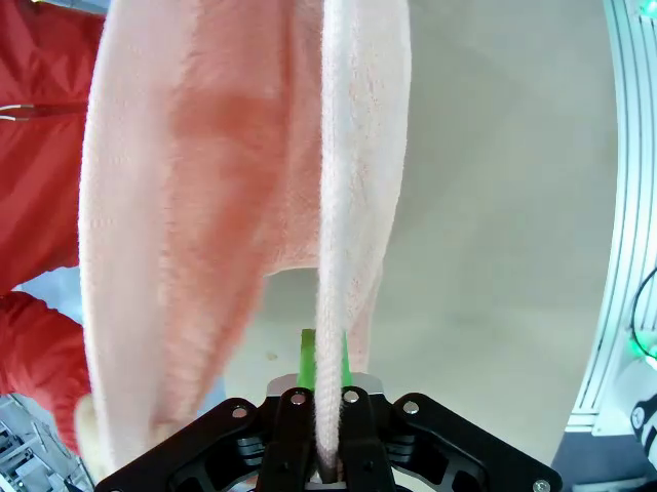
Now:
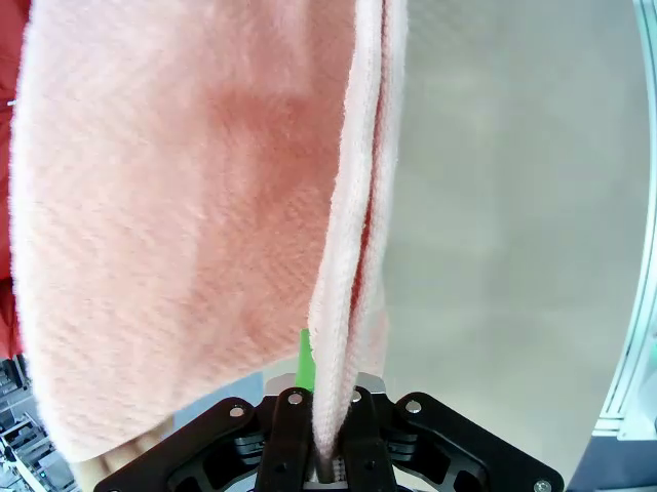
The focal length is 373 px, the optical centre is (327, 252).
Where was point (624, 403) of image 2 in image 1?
[598, 398]
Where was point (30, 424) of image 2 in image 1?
[5, 433]
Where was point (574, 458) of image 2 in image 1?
[549, 455]
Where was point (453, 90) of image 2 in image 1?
[411, 81]
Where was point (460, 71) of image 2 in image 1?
[418, 62]
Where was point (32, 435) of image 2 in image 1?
[8, 443]
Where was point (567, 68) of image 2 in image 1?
[529, 57]
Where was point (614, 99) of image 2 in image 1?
[579, 89]
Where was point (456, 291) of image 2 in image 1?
[416, 287]
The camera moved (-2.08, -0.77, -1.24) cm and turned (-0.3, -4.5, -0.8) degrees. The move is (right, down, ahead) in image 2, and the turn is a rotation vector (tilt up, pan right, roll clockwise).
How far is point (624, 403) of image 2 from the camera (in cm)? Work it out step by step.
Same point in image 1: (598, 398)
Lens distortion: too large to triangulate
Depth ≈ 53.8 cm
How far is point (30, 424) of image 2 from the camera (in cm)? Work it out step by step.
Same point in image 1: (5, 433)
Lens distortion: too large to triangulate
Depth ≈ 340.7 cm
